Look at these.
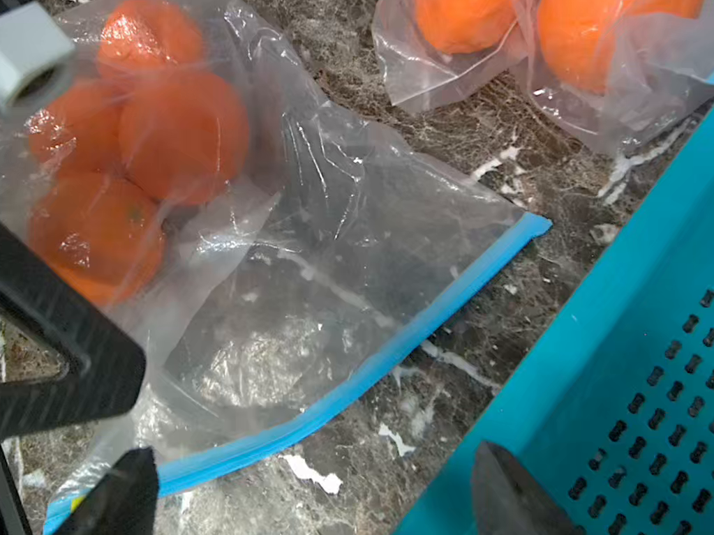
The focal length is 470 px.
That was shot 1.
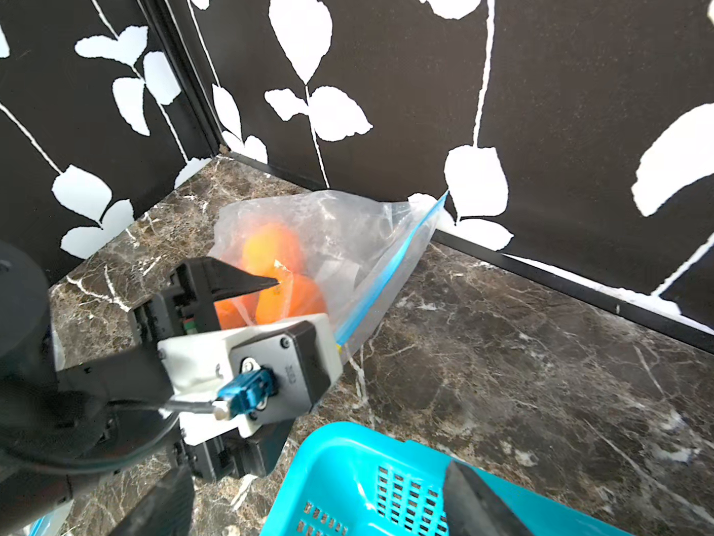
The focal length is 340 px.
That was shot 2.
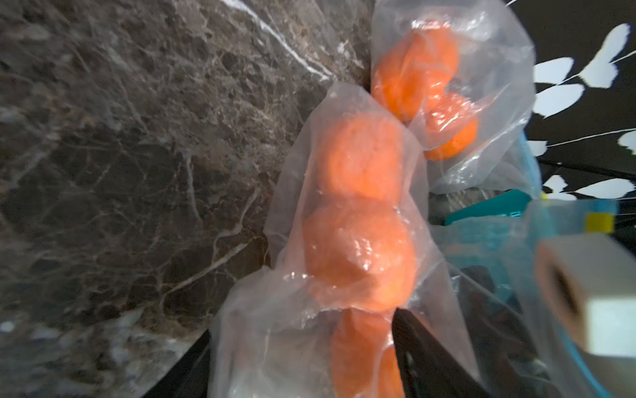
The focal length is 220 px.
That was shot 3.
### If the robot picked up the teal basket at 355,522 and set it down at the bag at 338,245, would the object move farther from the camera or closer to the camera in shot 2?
Farther

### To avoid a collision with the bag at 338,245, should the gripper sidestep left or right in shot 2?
Left

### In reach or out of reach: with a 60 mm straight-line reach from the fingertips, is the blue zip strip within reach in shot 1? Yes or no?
No

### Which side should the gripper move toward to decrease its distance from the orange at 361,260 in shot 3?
Right

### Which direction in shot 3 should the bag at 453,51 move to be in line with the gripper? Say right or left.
Left

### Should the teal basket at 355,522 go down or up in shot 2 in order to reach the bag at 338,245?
Up

